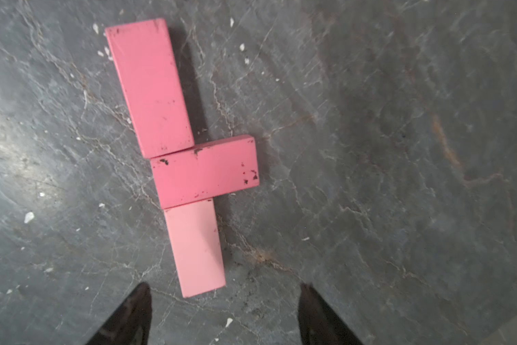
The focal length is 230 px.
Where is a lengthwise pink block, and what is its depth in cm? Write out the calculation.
Position in the image: (139, 41)
Edges: (124, 94), (179, 80)
Size in pixels = √((179 - 124)² + (94 - 80)²) = 57 px
Real size ≈ 2.7 cm
Distance from the camera = focal length · real size / size in pixels = 230 · 2.7 / 57 = 10.9 cm
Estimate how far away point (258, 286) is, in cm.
17.6
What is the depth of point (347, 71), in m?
0.151
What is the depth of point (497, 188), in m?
0.213
